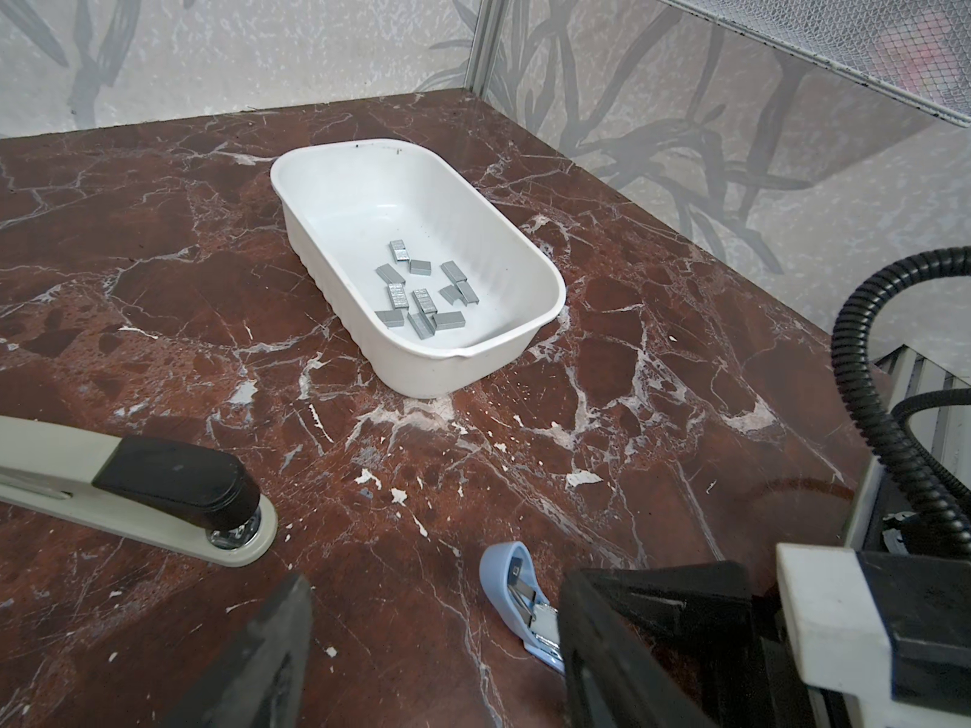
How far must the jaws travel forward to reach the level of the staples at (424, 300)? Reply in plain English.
The forward offset of the staples at (424, 300) from the gripper's fingertips along the tool axis is 28.0 centimeters.
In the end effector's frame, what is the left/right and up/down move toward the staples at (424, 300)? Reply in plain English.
The in-plane displacement from the gripper axis to the staples at (424, 300) amounts to 0.4 centimeters to the left and 2.8 centimeters down.
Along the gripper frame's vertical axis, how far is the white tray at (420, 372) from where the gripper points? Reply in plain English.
In the end effector's frame, the vertical correction needed to align with the white tray at (420, 372) is 3.8 centimeters down.
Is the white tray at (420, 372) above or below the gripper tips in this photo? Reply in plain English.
In the photo, the white tray at (420, 372) is above the gripper tips.
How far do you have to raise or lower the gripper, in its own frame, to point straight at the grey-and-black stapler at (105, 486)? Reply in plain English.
The up/down offset of the grey-and-black stapler at (105, 486) from the tool axis, in the gripper frame, is 4.0 centimeters down.
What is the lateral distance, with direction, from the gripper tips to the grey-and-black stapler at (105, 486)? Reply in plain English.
The lateral shift required before the jaws line up with the grey-and-black stapler at (105, 486) is 14.4 centimeters to the left.
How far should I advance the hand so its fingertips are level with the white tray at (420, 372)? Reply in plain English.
The forward distance from the fingertips along the gripper's pointing direction to the white tray at (420, 372) is 17.4 centimeters.
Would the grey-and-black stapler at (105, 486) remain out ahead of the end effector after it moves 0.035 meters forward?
yes
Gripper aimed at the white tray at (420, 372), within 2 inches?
yes
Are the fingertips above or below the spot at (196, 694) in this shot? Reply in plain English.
In the shot, the fingertips are above the spot at (196, 694).
